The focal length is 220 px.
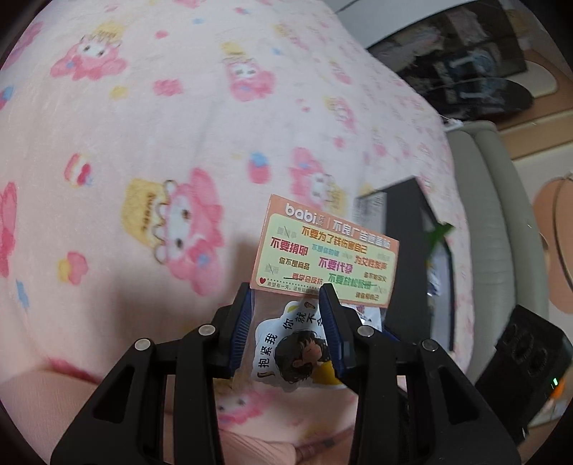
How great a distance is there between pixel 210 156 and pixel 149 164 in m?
0.055

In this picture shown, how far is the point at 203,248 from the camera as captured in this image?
0.161 metres

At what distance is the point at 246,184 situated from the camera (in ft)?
0.642

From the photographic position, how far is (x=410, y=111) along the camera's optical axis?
0.778m

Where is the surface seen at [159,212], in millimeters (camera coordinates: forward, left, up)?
(140, 90, 15)

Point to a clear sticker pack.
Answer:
[324,258]

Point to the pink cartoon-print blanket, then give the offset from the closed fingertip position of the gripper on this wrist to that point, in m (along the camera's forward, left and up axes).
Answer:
(143, 143), offset (0.004, 0.109, 0.104)

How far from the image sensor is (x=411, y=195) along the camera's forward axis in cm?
26.5

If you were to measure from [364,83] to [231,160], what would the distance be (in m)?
0.574

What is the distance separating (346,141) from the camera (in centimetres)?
33.0

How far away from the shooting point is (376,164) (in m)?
0.414

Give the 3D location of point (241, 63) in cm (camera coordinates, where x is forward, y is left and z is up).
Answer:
(21.5, 5.5, 21.6)

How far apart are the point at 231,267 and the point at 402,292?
185mm

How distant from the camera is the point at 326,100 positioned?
0.324m

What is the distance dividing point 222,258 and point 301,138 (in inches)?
6.97

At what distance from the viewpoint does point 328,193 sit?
0.882 feet

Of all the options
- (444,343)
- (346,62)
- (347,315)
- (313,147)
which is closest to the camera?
(347,315)

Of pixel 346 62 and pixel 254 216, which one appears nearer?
pixel 254 216

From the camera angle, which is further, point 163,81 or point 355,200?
point 355,200
